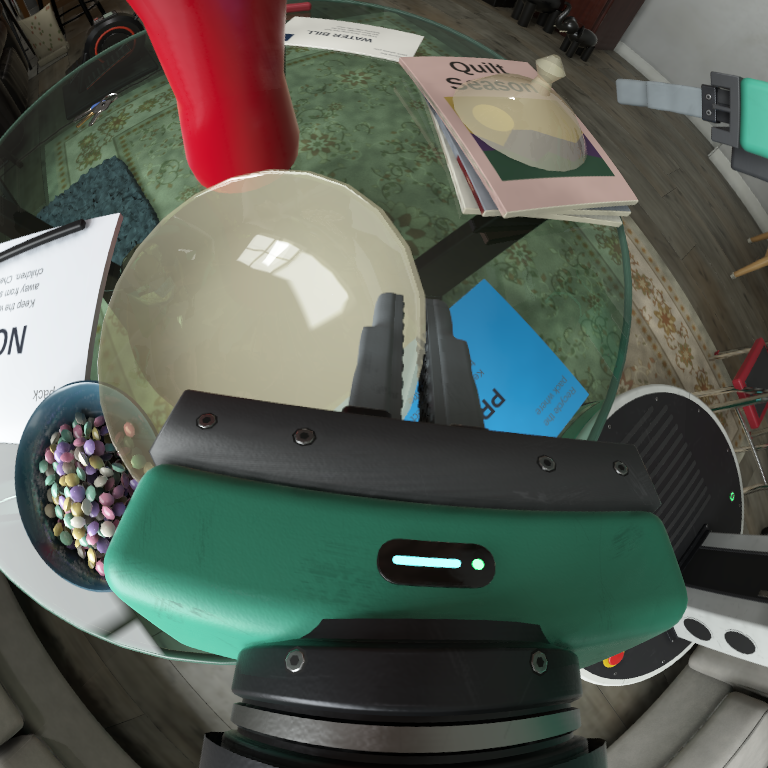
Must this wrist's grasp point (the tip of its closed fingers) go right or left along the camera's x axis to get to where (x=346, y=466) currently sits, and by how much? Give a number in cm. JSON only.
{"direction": "left", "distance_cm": 1.8}

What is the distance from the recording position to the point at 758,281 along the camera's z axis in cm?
111.4

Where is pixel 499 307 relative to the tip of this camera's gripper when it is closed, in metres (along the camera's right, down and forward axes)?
(0.081, -0.032, 0.131)

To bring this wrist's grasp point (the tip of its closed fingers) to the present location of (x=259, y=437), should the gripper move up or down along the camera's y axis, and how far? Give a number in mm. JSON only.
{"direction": "down", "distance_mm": 39}

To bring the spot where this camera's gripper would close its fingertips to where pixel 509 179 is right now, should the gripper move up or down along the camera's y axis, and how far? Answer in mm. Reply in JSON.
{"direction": "up", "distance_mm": 155}

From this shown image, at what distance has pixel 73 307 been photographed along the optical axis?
0.809 feet

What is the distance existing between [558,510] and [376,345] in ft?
0.247

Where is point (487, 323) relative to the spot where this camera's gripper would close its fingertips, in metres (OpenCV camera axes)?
(0.069, -0.018, 0.127)

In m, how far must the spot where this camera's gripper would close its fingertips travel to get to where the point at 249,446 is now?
0.108

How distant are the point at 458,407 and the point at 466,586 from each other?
5.8 centimetres

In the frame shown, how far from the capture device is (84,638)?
0.574 meters

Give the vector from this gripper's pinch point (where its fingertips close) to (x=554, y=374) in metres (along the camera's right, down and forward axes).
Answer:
(0.125, 0.021, 0.125)

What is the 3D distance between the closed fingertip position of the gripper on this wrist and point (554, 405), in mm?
176

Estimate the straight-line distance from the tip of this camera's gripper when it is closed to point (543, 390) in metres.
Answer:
0.169

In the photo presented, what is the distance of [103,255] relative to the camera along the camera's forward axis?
26.0cm

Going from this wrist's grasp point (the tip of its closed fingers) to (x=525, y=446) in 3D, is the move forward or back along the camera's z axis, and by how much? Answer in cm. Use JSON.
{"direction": "back", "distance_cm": 8.3}

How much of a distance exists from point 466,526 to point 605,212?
395 mm

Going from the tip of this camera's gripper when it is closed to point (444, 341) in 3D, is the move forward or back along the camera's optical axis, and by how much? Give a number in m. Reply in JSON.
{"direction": "back", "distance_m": 0.033}

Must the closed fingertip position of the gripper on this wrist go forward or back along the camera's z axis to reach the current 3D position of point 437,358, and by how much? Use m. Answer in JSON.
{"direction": "back", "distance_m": 0.039}

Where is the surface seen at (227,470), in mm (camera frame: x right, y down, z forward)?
(-29, 16, 65)
